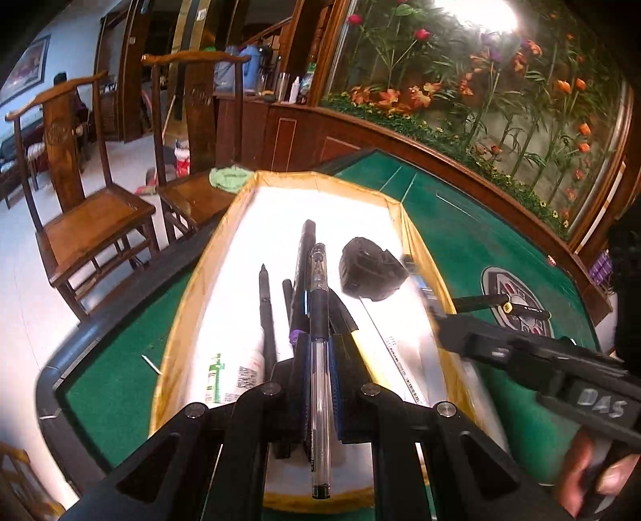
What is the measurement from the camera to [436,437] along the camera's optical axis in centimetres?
5.7

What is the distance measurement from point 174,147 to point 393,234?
2.031m

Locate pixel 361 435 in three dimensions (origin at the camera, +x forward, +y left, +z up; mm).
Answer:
(65, -14, -51)

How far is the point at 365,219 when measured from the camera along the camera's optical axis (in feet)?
0.949

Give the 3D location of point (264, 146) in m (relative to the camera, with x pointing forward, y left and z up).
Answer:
(1.277, 0.307, 0.757)

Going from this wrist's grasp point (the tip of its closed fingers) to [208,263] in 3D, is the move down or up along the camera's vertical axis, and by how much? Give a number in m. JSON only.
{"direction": "up", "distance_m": 0.043}

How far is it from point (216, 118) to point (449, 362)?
1.710 metres

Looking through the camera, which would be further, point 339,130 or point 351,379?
point 339,130

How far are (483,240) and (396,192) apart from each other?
0.672 ft

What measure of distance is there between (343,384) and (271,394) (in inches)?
1.06

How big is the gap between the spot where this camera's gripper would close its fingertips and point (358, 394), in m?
0.055

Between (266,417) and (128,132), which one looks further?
(128,132)

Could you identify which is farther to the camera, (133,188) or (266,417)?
(133,188)

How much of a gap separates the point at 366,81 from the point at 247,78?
71.2 centimetres

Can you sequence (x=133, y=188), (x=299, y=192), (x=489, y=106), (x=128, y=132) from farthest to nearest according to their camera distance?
1. (x=128, y=132)
2. (x=133, y=188)
3. (x=489, y=106)
4. (x=299, y=192)

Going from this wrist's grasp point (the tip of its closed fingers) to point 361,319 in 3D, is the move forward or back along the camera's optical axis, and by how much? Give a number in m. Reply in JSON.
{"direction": "forward", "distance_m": 0.068}

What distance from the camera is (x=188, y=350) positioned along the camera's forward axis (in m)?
0.128

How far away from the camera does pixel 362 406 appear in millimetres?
74

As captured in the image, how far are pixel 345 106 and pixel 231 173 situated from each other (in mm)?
786

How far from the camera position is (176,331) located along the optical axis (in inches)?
4.52

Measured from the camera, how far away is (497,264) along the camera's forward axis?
0.361 meters

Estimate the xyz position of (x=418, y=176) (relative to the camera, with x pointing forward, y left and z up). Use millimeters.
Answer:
(557, -260, 256)

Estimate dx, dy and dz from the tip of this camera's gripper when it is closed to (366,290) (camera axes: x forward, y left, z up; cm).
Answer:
(7.7, -4.2, 2.2)

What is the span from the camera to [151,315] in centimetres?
15.7

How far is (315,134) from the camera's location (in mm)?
1258

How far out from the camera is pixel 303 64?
1.064 meters

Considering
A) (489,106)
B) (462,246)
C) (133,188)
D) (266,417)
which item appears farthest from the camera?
(133,188)
